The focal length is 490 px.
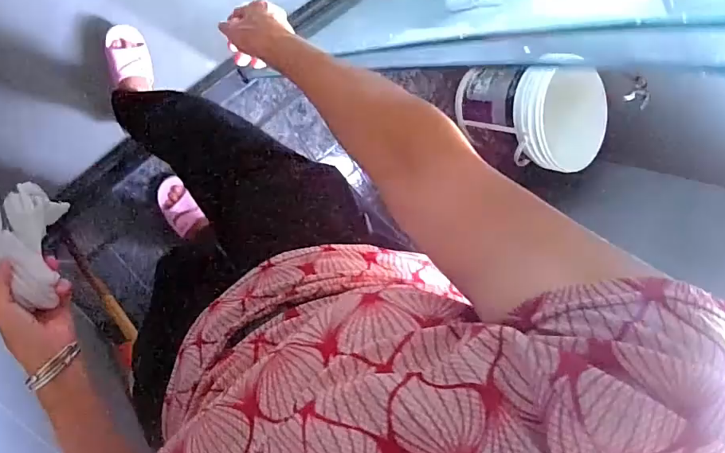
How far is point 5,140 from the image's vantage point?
0.877 meters

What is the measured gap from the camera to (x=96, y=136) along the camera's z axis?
102.6 cm

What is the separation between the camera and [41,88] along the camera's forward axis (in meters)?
0.912

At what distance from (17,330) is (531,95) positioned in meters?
1.151

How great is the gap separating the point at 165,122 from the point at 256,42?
0.323 m

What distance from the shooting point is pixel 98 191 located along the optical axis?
1071mm

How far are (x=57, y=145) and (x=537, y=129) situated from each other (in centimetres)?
115.0

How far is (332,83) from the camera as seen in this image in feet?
1.270

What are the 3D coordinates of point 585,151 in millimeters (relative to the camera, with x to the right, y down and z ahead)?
(591, -176, 1182)

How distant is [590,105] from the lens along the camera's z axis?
45.70 inches

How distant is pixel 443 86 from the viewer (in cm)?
145.1

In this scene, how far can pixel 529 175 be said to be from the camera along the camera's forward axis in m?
1.363

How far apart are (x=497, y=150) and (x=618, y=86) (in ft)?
1.305

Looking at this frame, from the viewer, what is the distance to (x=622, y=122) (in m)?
1.148

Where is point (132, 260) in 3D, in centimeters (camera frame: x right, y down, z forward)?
(-54.0, 8.9, 107.7)

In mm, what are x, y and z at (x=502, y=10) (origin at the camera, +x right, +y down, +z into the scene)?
(378, -527, 1128)
